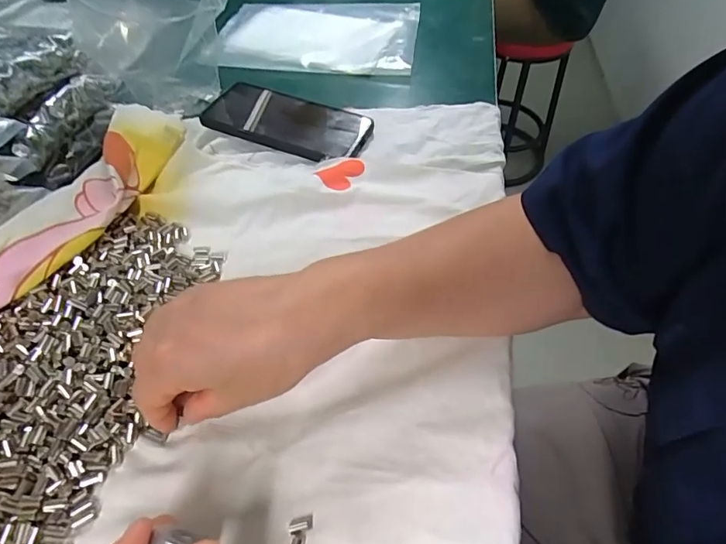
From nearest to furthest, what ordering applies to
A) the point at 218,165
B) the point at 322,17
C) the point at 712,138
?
the point at 712,138
the point at 218,165
the point at 322,17

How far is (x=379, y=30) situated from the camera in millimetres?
617

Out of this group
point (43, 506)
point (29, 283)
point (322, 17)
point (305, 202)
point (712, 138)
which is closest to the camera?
point (712, 138)

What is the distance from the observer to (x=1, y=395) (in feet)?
0.91

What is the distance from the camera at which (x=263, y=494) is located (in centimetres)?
24.9

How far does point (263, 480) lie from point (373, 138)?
1.120 ft

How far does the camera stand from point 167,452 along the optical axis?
0.27 metres

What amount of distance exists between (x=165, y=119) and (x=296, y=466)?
34.9cm

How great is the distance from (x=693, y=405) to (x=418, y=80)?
0.45m

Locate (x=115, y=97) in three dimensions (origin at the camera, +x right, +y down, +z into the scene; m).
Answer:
(-0.253, -0.179, 0.490)

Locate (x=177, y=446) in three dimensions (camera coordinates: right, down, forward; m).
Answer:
(-0.108, 0.101, 0.271)

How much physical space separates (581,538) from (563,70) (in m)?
1.34

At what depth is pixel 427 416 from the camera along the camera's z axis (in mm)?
280

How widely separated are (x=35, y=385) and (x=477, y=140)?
1.353 feet

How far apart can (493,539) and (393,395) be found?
9.2 cm

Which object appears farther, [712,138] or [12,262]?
[12,262]

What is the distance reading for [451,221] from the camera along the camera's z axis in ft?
1.00

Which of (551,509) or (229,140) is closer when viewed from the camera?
(551,509)

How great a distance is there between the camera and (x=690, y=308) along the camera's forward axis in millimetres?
224

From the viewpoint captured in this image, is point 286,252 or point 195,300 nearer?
point 195,300

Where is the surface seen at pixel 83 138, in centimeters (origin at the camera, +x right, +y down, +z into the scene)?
(-26.1, -12.5, 44.5)

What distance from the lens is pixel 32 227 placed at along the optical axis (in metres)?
0.34

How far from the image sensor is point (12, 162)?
0.36m
